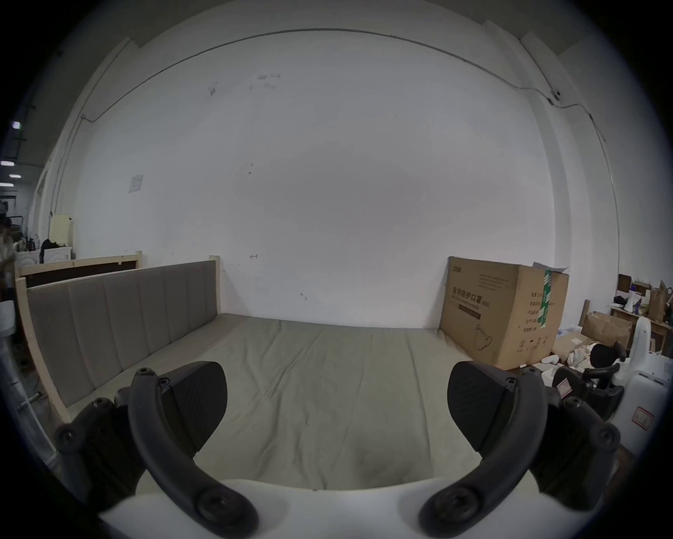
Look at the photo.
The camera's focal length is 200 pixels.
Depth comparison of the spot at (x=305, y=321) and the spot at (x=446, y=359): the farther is the spot at (x=305, y=321).
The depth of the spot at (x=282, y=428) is 401 millimetres.
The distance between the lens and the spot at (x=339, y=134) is 1110 millimetres.
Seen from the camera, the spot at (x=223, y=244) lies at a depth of 1168 millimetres.
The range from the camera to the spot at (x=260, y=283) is 1199 millimetres.
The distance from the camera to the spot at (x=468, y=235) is 1185 millimetres.
